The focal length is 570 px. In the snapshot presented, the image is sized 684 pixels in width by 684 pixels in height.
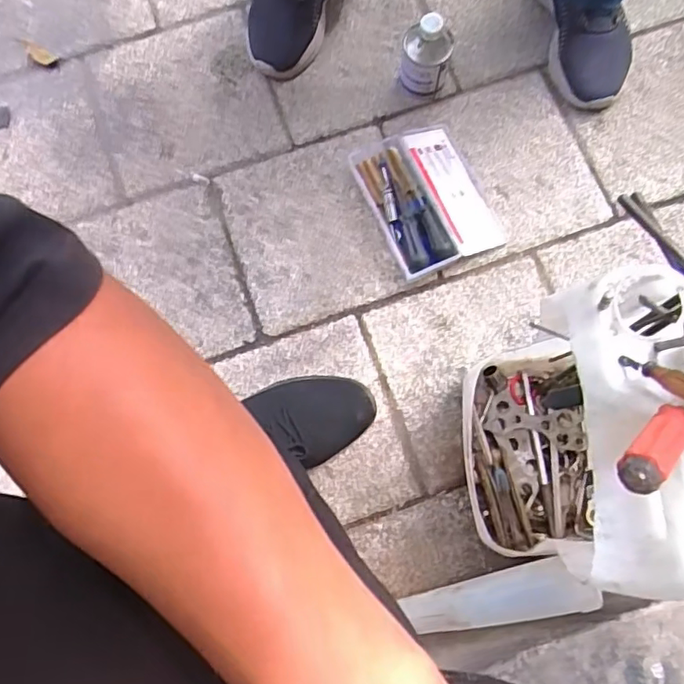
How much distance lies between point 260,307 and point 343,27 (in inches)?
17.56

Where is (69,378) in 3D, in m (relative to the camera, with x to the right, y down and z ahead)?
(-0.093, 0.012, 0.196)

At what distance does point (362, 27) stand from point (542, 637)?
81.6cm

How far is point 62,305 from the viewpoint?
0.199 m

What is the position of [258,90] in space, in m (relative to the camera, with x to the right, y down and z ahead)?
(-0.119, -0.358, 0.819)

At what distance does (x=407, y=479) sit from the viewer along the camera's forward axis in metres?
0.708

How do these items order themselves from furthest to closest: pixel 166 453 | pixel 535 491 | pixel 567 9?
pixel 567 9
pixel 535 491
pixel 166 453

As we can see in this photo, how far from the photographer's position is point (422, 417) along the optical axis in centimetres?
72.4

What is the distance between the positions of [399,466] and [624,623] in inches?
11.35

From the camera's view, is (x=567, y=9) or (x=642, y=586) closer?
(x=642, y=586)

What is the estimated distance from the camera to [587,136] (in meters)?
0.801

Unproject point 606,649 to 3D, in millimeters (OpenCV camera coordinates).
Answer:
(229, 266, 498)

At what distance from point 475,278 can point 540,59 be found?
351 millimetres

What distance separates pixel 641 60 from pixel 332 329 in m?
0.584

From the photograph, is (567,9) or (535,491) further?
(567,9)

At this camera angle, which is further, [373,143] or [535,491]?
[373,143]

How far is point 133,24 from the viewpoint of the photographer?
84.0cm

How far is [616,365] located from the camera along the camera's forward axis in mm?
411

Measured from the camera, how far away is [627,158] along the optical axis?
0.789 metres

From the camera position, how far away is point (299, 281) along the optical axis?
76.6 centimetres

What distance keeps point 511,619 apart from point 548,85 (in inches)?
27.50

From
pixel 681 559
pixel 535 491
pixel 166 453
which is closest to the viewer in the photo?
pixel 166 453

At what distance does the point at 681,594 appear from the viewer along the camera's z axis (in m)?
0.363
